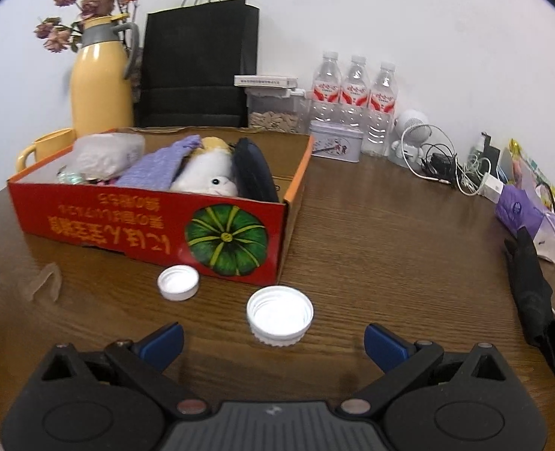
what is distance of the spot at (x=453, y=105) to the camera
53 centimeters
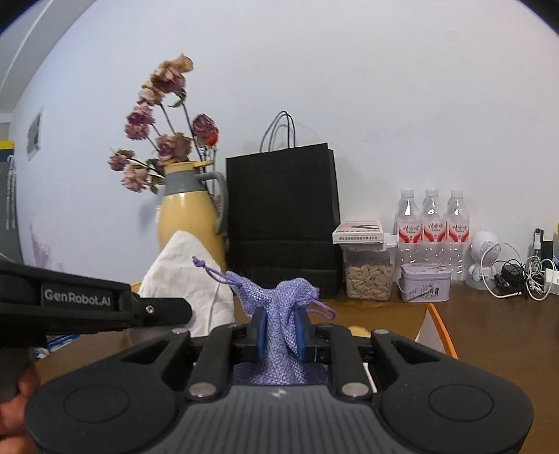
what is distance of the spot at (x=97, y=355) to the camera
35 centimeters
